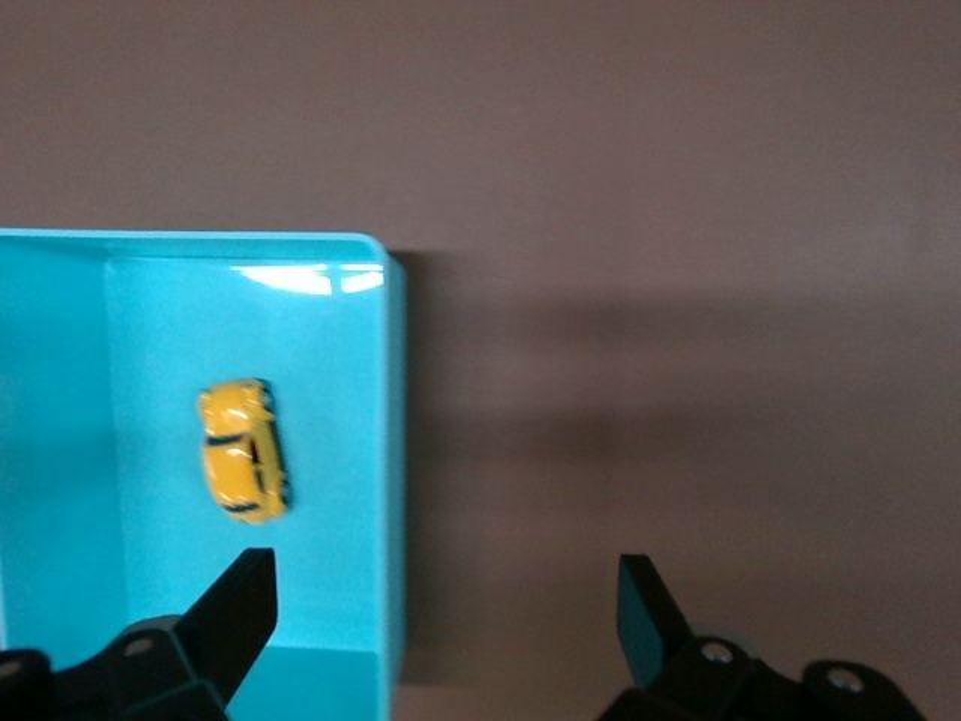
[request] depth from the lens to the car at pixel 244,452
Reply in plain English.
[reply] 398 millimeters from the camera.
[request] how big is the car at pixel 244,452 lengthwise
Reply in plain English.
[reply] Looks like 103 millimeters.
